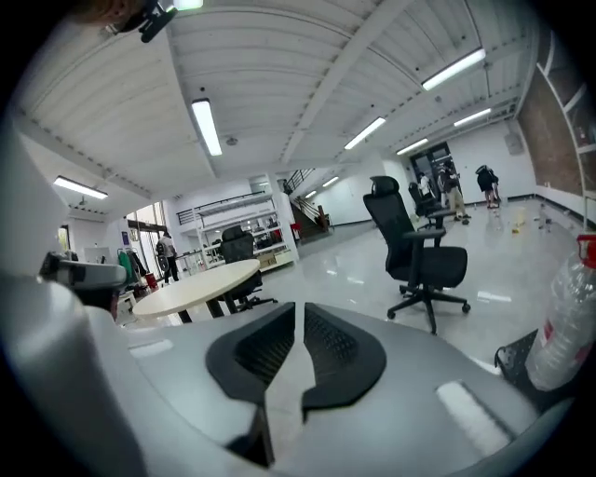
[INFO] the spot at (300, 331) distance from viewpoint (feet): 4
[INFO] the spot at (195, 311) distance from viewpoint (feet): 6
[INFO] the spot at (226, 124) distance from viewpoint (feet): 6
